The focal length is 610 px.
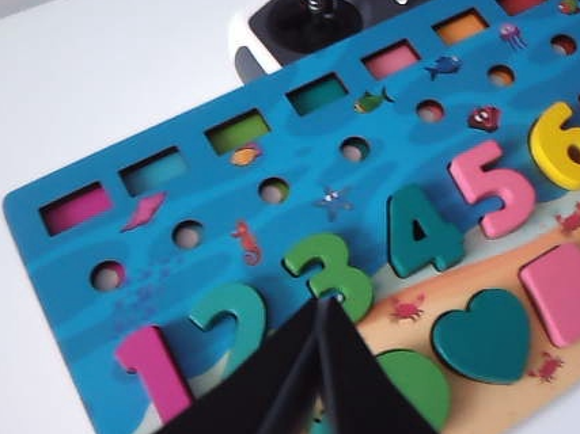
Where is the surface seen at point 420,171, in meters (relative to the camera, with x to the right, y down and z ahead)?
(0.053, -0.019, 0.246)

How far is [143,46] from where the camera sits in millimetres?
423

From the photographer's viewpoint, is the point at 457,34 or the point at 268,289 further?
the point at 457,34

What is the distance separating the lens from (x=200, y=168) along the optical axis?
25.1cm

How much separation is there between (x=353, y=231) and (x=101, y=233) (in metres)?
0.095

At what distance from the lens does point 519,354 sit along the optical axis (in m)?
0.212

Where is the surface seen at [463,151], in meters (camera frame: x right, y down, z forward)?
(0.072, -0.027, 0.249)

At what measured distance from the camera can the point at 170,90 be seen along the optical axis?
15.28 inches

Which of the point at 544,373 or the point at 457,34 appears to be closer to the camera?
the point at 544,373

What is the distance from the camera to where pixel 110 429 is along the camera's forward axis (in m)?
0.211

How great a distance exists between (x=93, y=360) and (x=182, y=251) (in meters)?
0.048

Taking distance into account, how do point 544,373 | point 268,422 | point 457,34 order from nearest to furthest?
point 268,422 < point 544,373 < point 457,34

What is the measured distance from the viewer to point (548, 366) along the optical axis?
215 millimetres

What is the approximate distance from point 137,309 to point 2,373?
91 mm

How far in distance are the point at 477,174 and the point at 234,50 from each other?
0.480ft

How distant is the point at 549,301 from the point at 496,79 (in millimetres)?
108

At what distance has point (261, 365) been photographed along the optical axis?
0.091m

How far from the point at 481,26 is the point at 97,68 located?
0.250 m

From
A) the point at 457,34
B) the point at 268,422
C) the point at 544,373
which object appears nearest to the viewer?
the point at 268,422

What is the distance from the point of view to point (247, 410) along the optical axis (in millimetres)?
79

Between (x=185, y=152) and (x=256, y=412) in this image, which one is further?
(x=185, y=152)

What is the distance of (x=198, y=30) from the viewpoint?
427 mm

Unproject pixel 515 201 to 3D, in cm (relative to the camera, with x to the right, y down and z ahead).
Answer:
(8.7, -0.6, 23.2)
